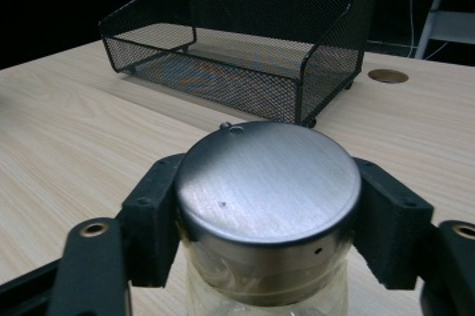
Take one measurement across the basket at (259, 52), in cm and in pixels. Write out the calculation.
Real span ≈ 33.7 cm
Opposite edges: (110, 60), (362, 60)
Span in the image = 362 − 110 = 252 px
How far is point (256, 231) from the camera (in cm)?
6.3
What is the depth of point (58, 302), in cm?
4.5
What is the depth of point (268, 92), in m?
0.266
